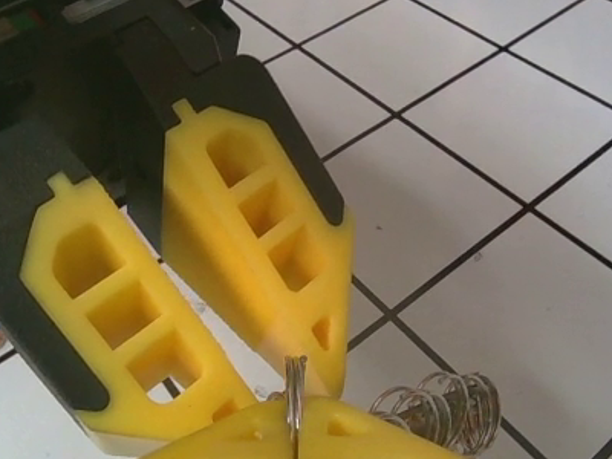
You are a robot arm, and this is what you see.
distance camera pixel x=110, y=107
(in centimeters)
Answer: 13.1 cm
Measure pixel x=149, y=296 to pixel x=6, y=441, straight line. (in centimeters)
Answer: 20.0 cm
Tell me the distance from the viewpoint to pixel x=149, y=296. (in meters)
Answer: 0.105 m
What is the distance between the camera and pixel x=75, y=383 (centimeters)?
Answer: 9.7 cm
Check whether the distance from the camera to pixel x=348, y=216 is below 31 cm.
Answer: yes
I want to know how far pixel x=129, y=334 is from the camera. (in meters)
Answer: 0.113 m
